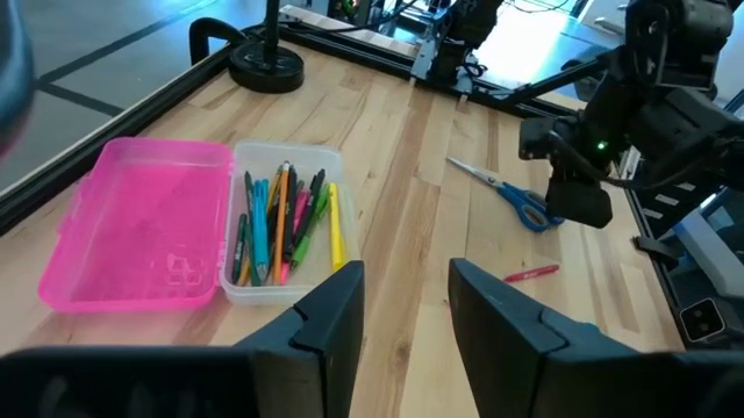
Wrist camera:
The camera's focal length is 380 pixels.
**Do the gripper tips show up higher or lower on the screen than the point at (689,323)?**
In the image, the gripper tips appear higher than the point at (689,323).

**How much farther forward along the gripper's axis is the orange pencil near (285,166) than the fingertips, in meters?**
Roughly 0.371 meters.

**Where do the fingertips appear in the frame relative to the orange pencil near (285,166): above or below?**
The fingertips appear below the orange pencil near (285,166) in the frame.

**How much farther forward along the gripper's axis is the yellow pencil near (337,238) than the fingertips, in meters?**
Roughly 0.289 meters.

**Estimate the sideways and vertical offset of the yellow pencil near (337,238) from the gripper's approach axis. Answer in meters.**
In the end effector's frame, pointing the fingers straight at the yellow pencil near (337,238) calls for a shift of 0.052 meters left and 0.115 meters down.

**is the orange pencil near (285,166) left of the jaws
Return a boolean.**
True

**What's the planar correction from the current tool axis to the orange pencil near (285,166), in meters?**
Move the gripper 0.124 meters left and 0.052 meters down.

